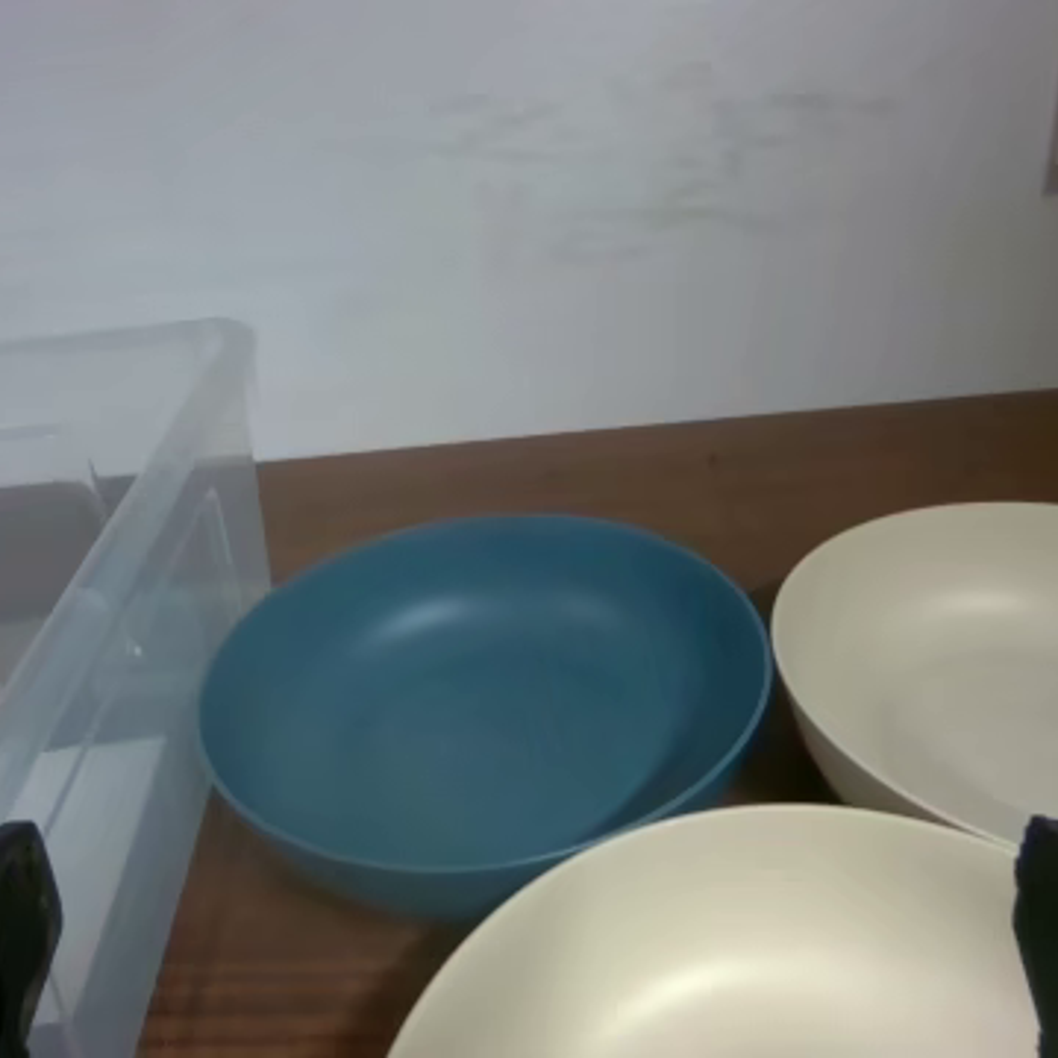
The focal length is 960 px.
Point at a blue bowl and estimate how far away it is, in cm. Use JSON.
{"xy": [486, 692], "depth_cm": 39.3}
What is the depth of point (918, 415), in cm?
59.6
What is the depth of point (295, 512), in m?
0.56
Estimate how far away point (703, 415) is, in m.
0.62
